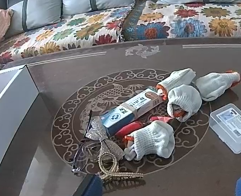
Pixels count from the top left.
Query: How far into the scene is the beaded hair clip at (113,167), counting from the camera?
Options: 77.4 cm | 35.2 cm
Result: 35.2 cm
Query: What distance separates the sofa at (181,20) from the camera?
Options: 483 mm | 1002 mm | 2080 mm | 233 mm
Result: 1002 mm
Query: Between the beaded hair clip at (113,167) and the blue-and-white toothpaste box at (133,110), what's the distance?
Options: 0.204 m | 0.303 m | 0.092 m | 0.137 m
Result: 0.137 m
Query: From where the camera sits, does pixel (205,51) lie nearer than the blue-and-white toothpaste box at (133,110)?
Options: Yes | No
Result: No
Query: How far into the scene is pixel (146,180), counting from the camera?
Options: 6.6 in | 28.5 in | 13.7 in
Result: 13.7 in
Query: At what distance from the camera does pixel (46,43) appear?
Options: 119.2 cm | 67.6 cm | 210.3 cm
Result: 119.2 cm
